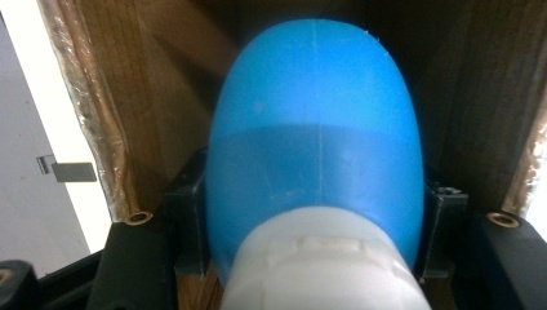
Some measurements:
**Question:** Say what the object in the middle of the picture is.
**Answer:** It is a smooth, rounded blue object that looks like a plastic bottle with a white cap.

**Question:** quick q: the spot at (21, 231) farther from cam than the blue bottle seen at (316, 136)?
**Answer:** yes

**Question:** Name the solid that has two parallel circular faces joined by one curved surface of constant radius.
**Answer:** A cylinder

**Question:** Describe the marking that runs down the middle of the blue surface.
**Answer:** A thin, pale seam line

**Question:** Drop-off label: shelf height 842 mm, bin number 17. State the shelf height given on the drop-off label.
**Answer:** 842 mm

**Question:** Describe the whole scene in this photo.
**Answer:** A rounded blue object with a white part at its near end sits between two black gripper jaws. Behind it is what looks like the inside of a brown cardboard box, with shiny clear tape along its edges. A pale grey surface is visible at the left.

